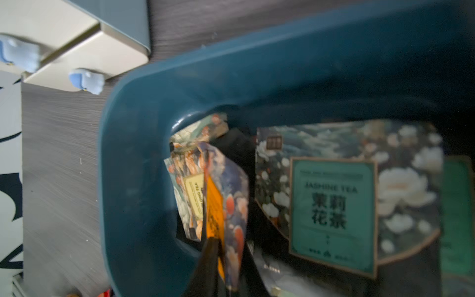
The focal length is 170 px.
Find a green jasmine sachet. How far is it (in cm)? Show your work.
Location: (331, 213)
Opposite edges: (347, 272), (350, 122)
Size in pixels = sqrt((350 - 347)^2 + (272 - 122)^2) = 150 px
Actual size: about 6.7 cm
Depth = focal length * actual size / size in pixels = 170 * 6.7 / 150 = 7.6 cm
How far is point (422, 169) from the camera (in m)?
0.066
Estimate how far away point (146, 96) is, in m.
0.116
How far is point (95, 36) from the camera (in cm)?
14.1
